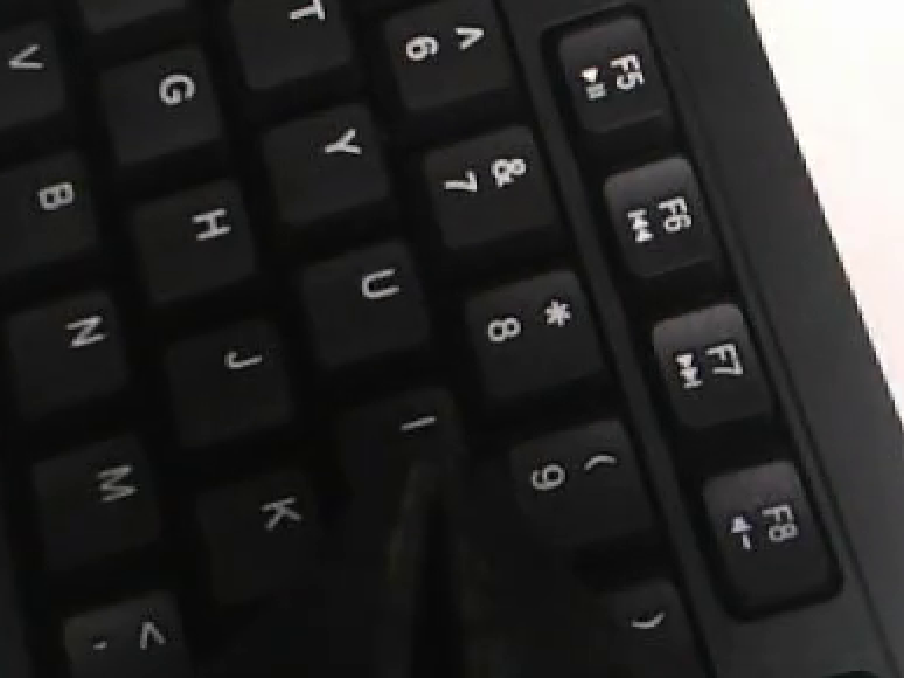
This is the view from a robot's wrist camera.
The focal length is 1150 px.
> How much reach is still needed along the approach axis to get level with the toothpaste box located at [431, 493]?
not visible
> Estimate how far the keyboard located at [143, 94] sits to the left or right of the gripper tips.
left: 0.037 m
